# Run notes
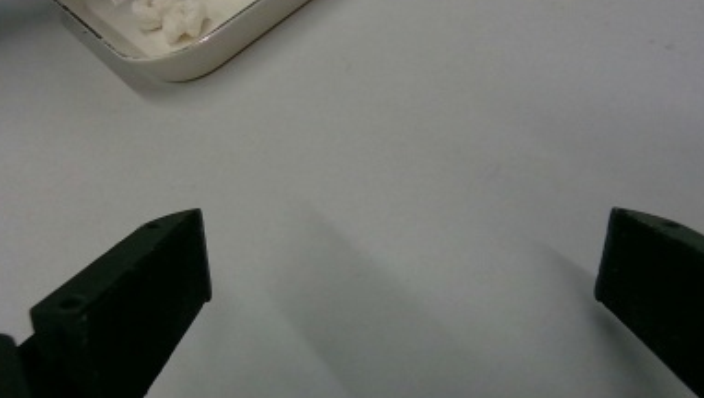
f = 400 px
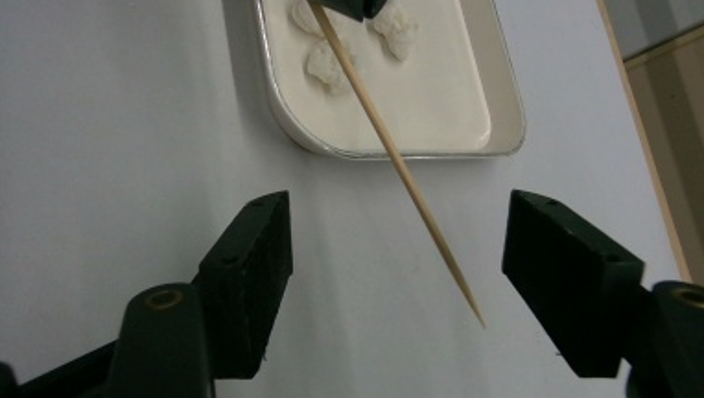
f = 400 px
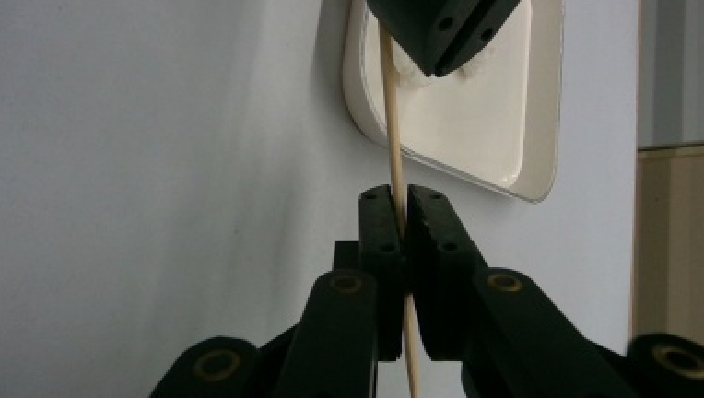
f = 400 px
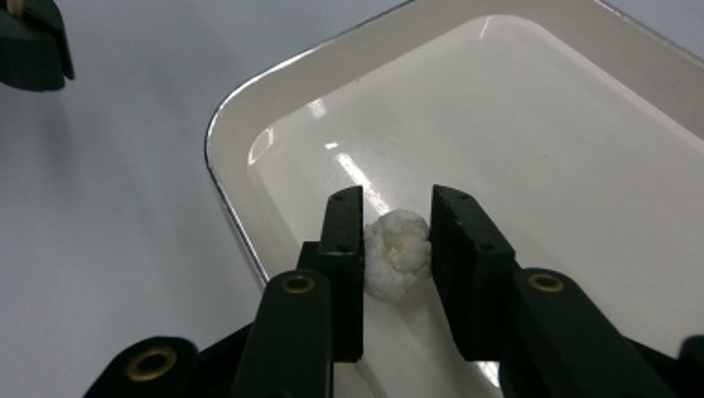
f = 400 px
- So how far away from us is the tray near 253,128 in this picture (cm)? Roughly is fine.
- 15 cm
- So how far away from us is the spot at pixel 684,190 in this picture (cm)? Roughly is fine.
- 12 cm
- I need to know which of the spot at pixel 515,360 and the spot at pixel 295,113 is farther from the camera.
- The spot at pixel 295,113
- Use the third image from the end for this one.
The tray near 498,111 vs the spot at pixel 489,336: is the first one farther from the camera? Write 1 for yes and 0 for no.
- 1
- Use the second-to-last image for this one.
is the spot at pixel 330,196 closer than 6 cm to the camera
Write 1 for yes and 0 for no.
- 0
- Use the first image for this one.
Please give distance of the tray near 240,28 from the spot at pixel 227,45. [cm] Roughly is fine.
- 1 cm
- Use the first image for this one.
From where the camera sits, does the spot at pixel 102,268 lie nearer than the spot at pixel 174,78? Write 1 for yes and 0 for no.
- 1
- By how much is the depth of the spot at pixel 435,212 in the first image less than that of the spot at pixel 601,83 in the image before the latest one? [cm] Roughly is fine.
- 21 cm
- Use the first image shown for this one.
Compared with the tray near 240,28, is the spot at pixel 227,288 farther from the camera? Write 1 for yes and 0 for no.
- 0
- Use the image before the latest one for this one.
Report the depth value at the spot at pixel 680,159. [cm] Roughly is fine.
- 114 cm
